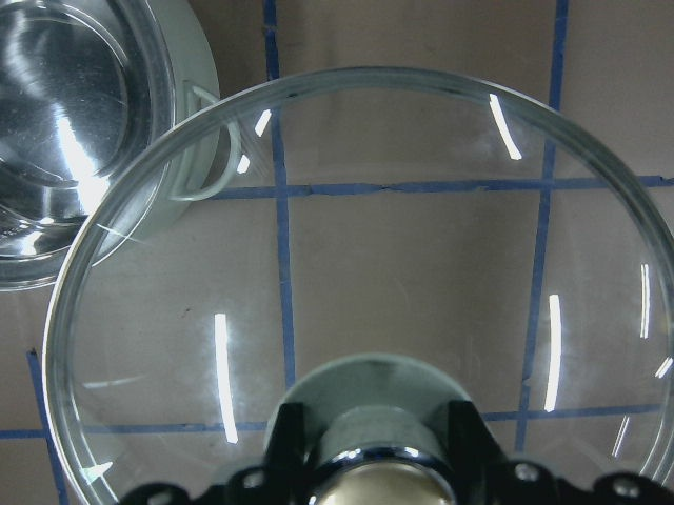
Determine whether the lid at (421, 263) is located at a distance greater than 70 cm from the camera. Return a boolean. False
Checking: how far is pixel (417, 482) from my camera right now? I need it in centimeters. 11.7 cm.
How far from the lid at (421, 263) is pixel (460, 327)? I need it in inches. 3.1 in.
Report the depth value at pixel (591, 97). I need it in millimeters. 417 mm.
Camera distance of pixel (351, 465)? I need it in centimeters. 11.9 cm.
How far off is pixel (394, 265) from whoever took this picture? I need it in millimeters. 454 mm.
